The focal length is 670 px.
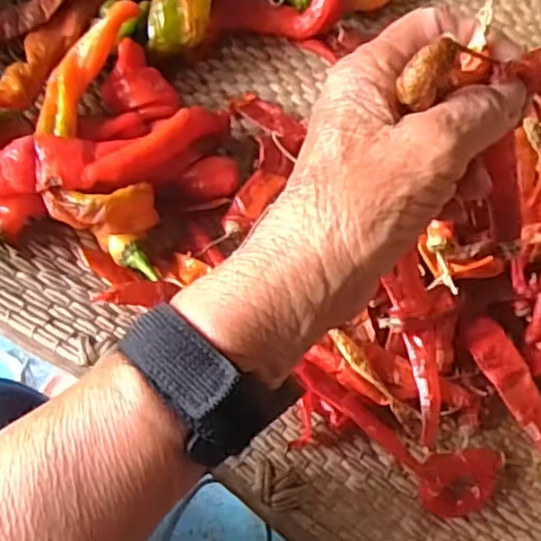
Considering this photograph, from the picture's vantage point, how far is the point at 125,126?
16.01 inches

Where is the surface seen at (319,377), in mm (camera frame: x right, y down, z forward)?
(26, 58, 356)

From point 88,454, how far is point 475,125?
6.59 inches

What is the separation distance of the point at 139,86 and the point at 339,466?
0.254 meters

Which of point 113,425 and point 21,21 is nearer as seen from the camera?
point 113,425

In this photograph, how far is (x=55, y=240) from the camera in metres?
0.390

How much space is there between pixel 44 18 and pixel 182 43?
85 millimetres

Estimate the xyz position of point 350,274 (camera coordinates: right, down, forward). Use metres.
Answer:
(0.026, 0.002, 0.223)

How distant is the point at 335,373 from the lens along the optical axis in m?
0.360

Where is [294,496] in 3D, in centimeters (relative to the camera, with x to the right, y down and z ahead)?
(1.2, 11.6, 33.0)

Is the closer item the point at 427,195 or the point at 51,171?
the point at 427,195

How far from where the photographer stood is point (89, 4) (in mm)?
435

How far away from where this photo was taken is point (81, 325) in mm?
354

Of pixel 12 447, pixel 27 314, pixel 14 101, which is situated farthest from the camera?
pixel 14 101

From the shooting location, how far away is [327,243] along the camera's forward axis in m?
0.219

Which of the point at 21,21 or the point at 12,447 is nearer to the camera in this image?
the point at 12,447

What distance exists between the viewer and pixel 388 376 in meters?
0.364

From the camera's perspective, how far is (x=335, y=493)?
33.8cm

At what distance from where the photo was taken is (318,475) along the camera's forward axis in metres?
0.340

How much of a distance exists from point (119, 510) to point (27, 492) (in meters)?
0.030

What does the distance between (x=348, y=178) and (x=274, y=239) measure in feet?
0.102

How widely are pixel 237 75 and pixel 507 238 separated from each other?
0.250 metres

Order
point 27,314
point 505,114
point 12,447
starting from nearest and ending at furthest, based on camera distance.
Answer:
point 12,447 < point 505,114 < point 27,314
